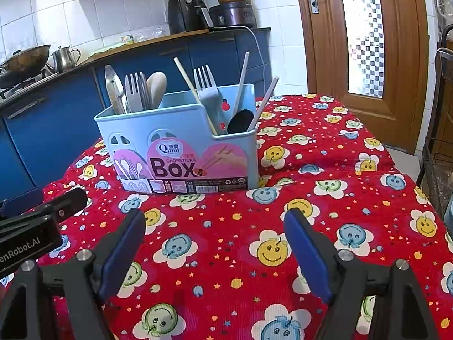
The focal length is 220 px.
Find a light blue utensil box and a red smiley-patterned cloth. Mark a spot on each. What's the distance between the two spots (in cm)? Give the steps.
Light blue utensil box: at (166, 149), depth: about 23.3 cm
Red smiley-patterned cloth: at (215, 291), depth: about 14.3 cm
Offset in the image plane: about 12.2 cm
Depth offset = 23.3 - 14.3 = 9.0 cm
Distance = sqrt(offset in the image plane^2 + depth offset^2) = sqrt(12.2^2 + 9.0^2) = 15.2 cm
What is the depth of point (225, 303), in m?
0.133
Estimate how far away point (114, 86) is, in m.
0.272
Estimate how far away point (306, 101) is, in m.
0.460
